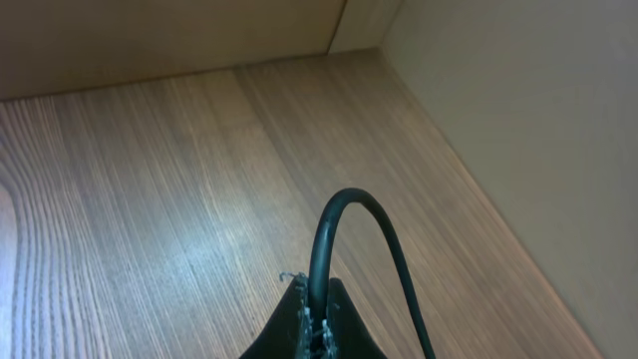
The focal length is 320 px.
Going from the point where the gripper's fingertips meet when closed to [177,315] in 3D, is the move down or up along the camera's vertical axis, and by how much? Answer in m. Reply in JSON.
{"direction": "down", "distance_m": 0.097}

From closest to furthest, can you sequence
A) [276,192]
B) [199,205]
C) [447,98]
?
[199,205], [276,192], [447,98]

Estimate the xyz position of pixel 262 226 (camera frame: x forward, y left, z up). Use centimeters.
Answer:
(37.4, 6.6, -5.4)

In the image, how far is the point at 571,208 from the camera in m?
0.40

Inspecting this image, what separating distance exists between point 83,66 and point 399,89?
0.45 m

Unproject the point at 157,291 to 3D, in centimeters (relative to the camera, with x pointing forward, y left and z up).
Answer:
(31.5, 15.9, -10.9)

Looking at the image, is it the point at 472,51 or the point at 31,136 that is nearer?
the point at 31,136

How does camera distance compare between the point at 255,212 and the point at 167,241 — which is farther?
the point at 255,212

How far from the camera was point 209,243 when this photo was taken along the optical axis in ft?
1.15

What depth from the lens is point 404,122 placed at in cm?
52.1

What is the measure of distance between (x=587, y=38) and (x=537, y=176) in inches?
6.57

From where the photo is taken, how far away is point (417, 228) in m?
0.43

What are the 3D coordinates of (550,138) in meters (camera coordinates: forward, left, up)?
(0.392, -0.284, 0.052)

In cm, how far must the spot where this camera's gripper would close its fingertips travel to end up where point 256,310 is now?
26.2

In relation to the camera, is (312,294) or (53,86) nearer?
(312,294)

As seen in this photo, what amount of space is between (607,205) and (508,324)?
17.8 cm

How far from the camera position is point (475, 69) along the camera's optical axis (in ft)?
1.48

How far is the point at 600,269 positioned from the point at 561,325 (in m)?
0.09

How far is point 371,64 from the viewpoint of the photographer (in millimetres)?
570

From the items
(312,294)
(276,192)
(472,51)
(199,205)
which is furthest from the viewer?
(472,51)

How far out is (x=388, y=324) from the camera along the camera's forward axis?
1.170 feet

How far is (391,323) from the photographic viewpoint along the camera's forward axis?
0.36 meters

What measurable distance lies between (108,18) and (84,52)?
5.2cm

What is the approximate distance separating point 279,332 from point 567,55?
0.44 m

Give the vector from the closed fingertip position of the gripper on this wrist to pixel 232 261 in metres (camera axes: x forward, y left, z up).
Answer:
(0.252, 0.092, -0.054)

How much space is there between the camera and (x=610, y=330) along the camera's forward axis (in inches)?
15.64

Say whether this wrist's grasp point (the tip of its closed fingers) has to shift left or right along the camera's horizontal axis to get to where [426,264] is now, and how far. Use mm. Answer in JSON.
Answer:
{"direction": "right", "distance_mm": 135}
